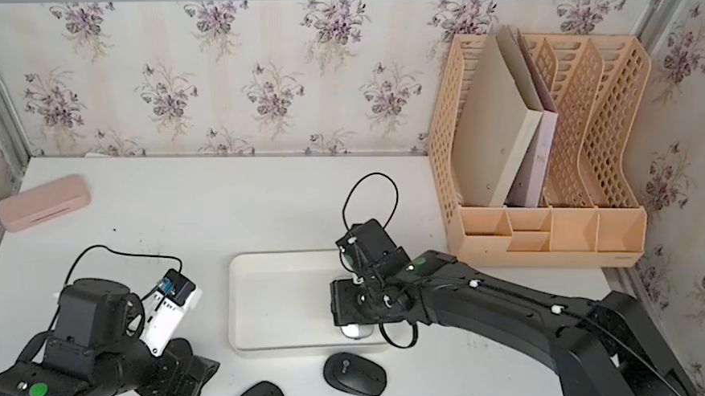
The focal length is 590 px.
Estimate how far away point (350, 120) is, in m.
1.217
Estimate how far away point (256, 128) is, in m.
1.223
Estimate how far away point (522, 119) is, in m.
0.878
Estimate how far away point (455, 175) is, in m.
1.205
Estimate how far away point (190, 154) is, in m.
1.258
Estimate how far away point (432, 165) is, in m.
1.212
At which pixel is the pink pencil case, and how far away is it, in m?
(30, 206), 1.115 m
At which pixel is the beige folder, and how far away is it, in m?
(498, 109), 1.003 m
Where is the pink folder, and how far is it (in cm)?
(529, 189), 100.3 cm
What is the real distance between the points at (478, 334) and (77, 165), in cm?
93.1
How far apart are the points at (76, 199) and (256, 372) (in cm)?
49.0
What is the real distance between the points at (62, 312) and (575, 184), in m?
0.937
